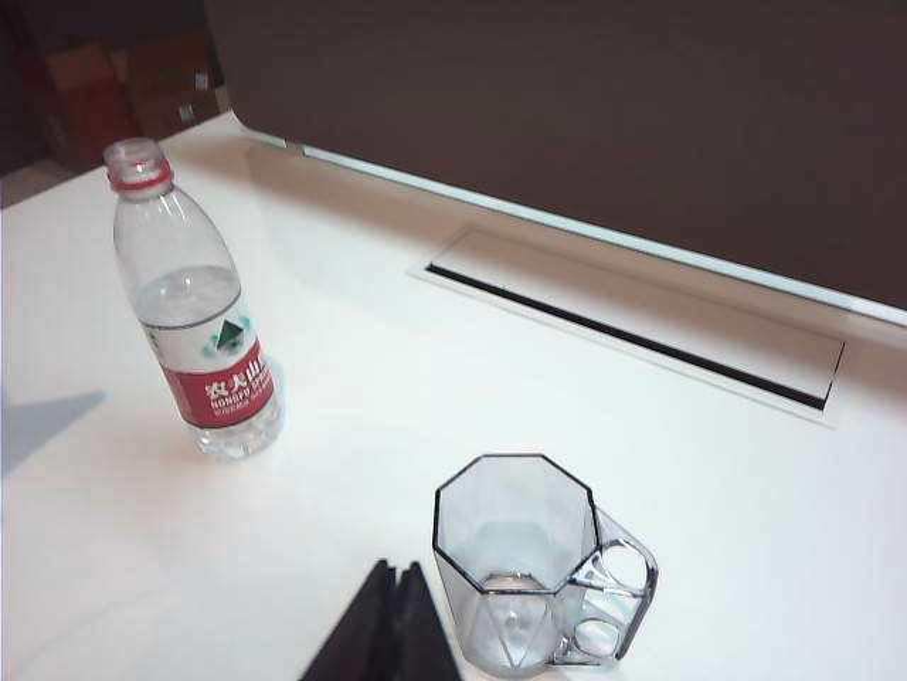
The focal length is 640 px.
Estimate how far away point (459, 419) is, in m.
0.494
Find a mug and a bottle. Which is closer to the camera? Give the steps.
Mug: pixel (584, 592), depth ≈ 30.2 cm
Bottle: pixel (177, 270), depth ≈ 37.1 cm
Comparison: 30.2 < 37.1
Answer: mug
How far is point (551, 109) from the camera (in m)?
0.614
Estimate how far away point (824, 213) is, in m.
0.535
